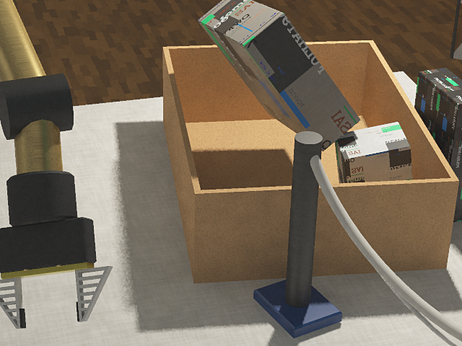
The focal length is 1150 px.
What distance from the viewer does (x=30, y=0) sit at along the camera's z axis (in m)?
3.949

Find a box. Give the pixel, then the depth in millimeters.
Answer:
(374, 155), 1344 millimeters

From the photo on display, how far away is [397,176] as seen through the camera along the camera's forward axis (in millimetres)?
1365

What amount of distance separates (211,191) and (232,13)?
0.274 m

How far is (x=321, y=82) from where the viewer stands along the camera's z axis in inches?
52.92

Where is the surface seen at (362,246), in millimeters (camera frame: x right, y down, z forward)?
(128, 72, 1126)

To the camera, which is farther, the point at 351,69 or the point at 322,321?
the point at 351,69

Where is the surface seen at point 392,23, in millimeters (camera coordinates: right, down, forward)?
(539, -500, 3855)

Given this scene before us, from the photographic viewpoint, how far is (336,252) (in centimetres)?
132.8

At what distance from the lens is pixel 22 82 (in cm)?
111.2

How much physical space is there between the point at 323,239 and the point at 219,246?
12.0 centimetres

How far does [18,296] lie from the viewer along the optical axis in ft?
3.626

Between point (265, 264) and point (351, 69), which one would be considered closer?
point (265, 264)

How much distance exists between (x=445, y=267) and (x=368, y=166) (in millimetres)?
150

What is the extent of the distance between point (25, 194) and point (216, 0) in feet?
9.767

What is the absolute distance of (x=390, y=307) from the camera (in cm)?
129.2

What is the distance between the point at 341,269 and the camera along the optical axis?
4.400ft

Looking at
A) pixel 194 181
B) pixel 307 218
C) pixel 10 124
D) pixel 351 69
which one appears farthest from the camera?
pixel 351 69
